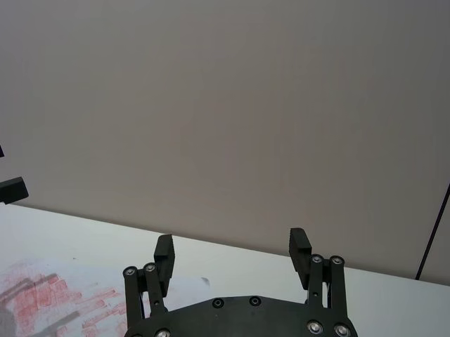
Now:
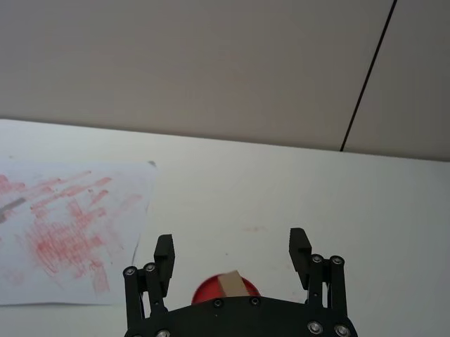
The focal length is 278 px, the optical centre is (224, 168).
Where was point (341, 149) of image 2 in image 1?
[419, 278]
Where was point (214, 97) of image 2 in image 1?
[273, 213]
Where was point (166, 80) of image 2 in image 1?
[227, 194]
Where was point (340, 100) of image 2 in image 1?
[415, 226]
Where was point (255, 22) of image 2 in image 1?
[319, 148]
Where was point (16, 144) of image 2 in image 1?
[81, 246]
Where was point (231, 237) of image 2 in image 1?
out of view
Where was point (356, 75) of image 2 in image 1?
[433, 202]
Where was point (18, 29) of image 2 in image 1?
[104, 146]
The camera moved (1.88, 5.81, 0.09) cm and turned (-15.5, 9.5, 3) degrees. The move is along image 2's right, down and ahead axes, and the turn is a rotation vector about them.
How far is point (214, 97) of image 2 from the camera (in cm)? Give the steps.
Same point in image 1: (273, 213)
Lens distortion: small
With the camera's turn undone = (273, 213) rotated by (15.5, -9.5, -3) degrees = (226, 136)
Shift in y = 136 - 97 = 39 px
Pixels from centre = 136 - 168 = -32 px
Depth = (focal length * move down - pixels from centre * move ahead) / shift = (278 * 5.81 - (-32) * 0.09) / 39 = (1615.18 - (-2.88)) / 39 = 1618.06 / 39 = 41.5 cm
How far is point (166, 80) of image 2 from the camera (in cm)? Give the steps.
Same point in image 1: (227, 194)
Lens distortion: small
With the camera's turn undone = (227, 194) rotated by (15.5, -9.5, -3) degrees = (179, 119)
Shift in y = 119 - 80 = 39 px
Pixels from centre = 119 - 168 = -49 px
Depth = (focal length * move down - pixels from centre * move ahead) / shift = (278 * 5.81 - (-49) * 0.09) / 39 = (1615.18 - (-4.41)) / 39 = 1619.59 / 39 = 41.5 cm
